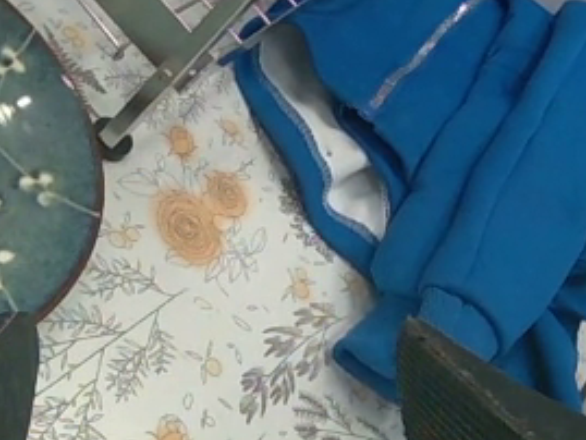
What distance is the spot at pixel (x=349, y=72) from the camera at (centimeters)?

54.6 cm

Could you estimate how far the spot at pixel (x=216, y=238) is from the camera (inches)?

17.9 in

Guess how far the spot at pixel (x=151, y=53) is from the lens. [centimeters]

40.0 cm

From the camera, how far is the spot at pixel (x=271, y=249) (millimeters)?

481 mm

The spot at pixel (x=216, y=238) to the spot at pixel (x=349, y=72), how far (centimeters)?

15.7 cm

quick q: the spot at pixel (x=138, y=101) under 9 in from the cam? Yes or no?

no

